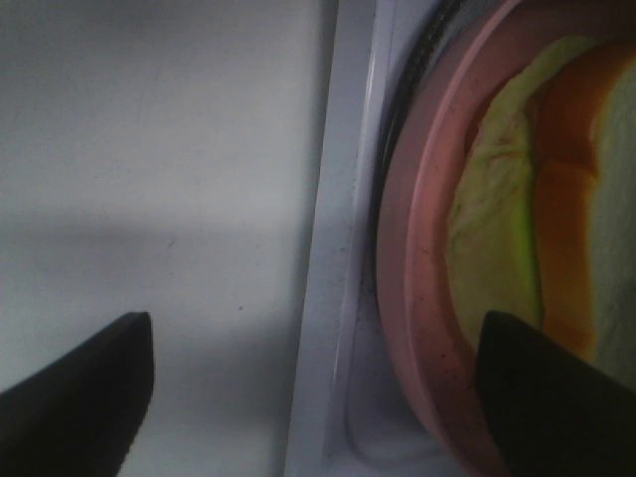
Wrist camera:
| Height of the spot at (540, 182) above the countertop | 7.2 centimeters |
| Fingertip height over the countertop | 10.1 centimeters |
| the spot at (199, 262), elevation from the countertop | 0.0 centimeters |
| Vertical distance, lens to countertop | 20.1 centimeters |
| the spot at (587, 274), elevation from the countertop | 9.1 centimeters |
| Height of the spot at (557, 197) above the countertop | 7.9 centimeters |
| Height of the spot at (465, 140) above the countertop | 5.8 centimeters |
